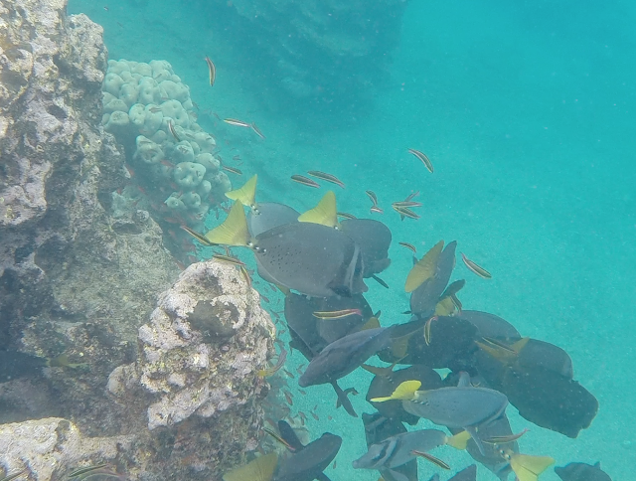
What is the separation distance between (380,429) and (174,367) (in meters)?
1.92

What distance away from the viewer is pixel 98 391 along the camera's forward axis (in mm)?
2795

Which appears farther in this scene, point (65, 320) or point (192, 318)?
point (65, 320)

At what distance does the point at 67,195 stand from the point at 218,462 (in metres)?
2.33

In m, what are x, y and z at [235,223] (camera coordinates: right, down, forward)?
(-0.57, -0.12, 2.46)

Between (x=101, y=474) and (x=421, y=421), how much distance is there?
6.81m

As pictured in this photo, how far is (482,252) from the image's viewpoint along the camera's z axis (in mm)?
14000

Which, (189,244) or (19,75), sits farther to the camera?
(189,244)

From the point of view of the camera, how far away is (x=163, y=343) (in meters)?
2.21

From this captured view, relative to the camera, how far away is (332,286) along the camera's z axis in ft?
8.29

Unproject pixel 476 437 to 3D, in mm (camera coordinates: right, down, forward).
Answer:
(1228, 1528, 2797)

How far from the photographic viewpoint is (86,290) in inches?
128

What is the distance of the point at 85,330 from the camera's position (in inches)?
114

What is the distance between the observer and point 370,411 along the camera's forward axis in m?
7.55

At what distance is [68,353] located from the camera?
278 cm

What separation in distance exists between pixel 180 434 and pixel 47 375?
4.23 feet

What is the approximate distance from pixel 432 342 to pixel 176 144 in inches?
225

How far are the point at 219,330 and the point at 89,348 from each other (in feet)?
4.55

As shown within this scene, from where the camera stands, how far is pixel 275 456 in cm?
232

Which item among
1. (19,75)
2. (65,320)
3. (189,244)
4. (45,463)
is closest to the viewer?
(45,463)

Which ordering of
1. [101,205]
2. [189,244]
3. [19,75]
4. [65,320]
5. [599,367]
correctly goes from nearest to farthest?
1. [19,75]
2. [65,320]
3. [101,205]
4. [189,244]
5. [599,367]

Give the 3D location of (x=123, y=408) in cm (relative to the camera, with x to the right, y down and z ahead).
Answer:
(-137, 119, 254)

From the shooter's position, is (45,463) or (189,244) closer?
(45,463)
